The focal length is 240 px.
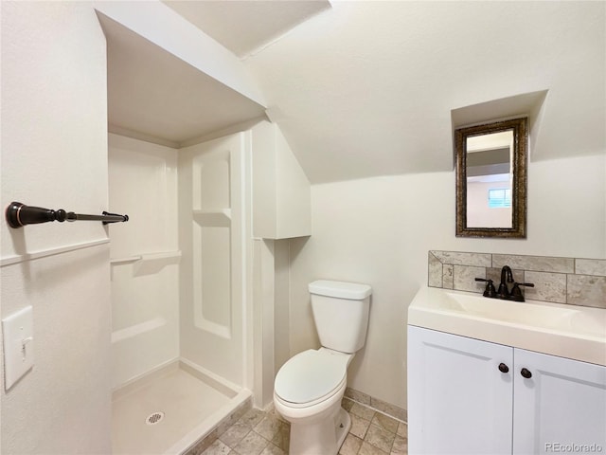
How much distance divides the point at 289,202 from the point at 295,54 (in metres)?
0.80

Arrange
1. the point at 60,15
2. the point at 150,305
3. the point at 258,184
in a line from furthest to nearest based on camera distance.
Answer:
the point at 150,305
the point at 258,184
the point at 60,15

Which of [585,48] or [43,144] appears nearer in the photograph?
[43,144]

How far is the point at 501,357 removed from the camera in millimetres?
916

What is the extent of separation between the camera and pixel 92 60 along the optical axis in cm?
76

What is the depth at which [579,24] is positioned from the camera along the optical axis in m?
0.85

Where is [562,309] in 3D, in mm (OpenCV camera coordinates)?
(1160, 366, 1088)

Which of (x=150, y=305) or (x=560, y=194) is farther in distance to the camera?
(x=150, y=305)

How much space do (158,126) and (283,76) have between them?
976 millimetres

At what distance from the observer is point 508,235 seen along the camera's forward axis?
1240 millimetres

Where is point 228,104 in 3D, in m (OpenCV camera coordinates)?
(-0.42, -0.70, 1.38)

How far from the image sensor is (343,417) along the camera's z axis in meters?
1.52

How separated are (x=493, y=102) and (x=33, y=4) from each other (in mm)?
1593

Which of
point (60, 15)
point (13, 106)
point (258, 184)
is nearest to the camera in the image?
point (13, 106)

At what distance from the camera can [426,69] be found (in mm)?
1074

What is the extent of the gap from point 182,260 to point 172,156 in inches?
33.7

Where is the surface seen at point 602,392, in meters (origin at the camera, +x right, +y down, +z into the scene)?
(0.97, 0.53, 0.79)

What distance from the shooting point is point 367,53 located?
3.54 ft

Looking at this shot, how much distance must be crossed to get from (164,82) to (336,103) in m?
0.85

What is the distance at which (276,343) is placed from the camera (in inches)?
68.6

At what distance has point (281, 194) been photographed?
5.12ft

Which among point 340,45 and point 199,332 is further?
point 199,332

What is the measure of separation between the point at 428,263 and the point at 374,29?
3.92ft
